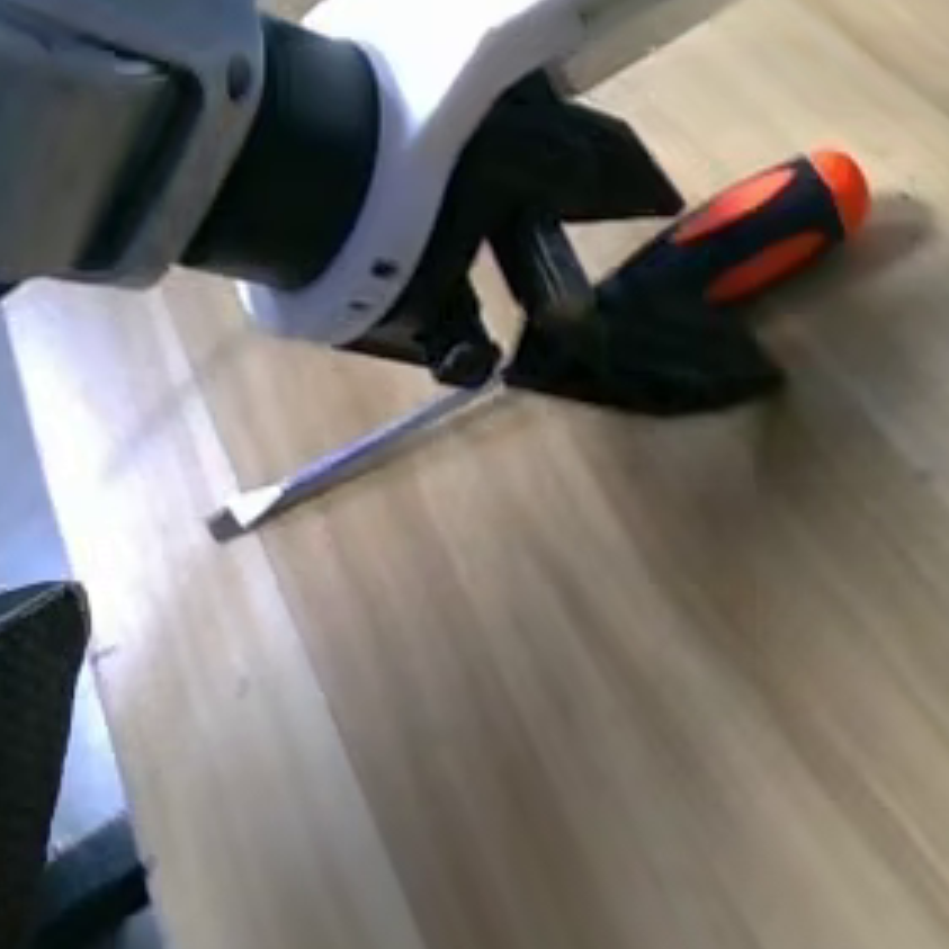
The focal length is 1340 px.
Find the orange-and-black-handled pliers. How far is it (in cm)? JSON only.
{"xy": [771, 224], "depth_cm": 30.9}
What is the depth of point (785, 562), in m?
0.274
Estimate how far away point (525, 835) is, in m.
0.263
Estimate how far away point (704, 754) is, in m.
0.258
